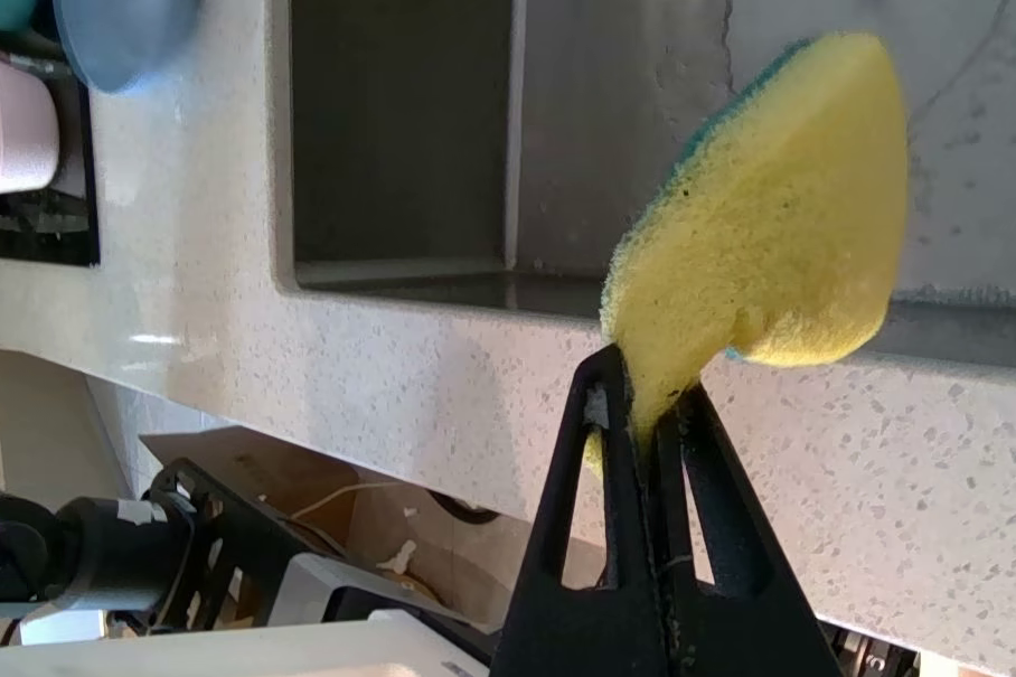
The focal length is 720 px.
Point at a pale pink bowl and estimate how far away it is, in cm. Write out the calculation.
Position in the image: (9, 132)
Edges: (1, 62), (15, 192)
Size in the image = sqrt((15 - 1)**2 + (192 - 62)**2) = 131 px
Physical size ~ 11.1 cm
Distance = focal length * physical size / size in the image = 720 * 11.1 / 131 = 61.0 cm
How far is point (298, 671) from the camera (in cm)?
36.1
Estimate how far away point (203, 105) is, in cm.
50.8
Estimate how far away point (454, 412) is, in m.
0.395
